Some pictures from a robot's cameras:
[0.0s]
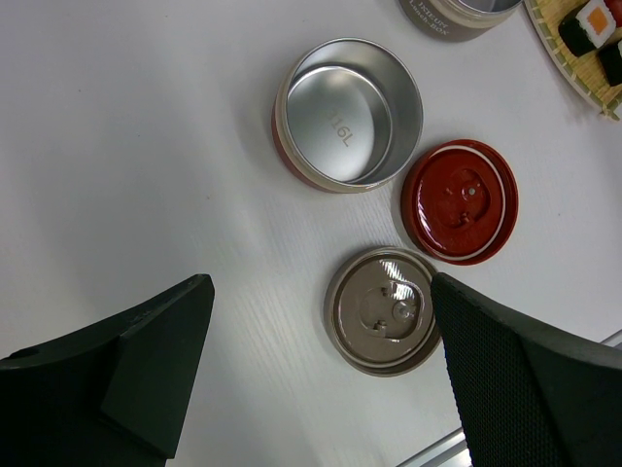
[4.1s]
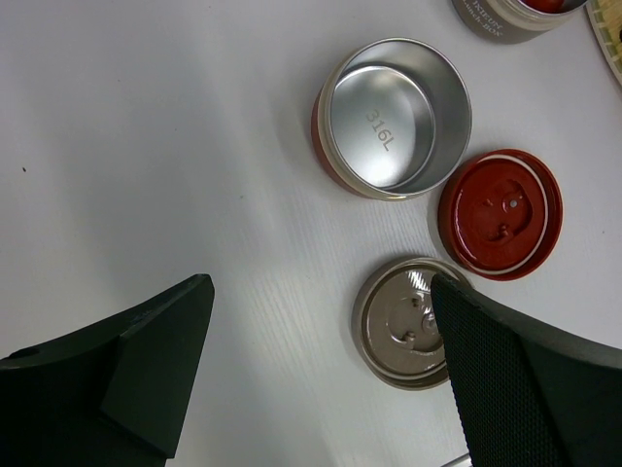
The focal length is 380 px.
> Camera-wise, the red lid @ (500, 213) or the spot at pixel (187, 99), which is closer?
Should be the spot at pixel (187, 99).
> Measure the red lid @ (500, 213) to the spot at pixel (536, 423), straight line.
Just about 30.2 cm.
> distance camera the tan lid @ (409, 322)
Looks like 33.2 cm.
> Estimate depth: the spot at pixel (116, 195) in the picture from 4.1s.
It's about 27.6 cm away.
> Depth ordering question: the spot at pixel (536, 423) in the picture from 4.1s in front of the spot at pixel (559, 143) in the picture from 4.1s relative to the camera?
yes
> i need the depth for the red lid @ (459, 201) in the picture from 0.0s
Around 36.1 cm.
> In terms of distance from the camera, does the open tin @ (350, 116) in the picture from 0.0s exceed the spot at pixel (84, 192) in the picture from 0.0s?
yes
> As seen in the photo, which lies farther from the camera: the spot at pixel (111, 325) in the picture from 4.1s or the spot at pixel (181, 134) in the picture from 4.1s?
My answer is the spot at pixel (181, 134) in the picture from 4.1s.
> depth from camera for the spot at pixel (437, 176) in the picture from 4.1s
It's 28.7 cm away.
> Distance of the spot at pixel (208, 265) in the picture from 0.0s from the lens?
It's about 30.6 cm away.
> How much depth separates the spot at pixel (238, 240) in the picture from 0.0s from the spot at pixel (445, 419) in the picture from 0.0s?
by 6.0 cm
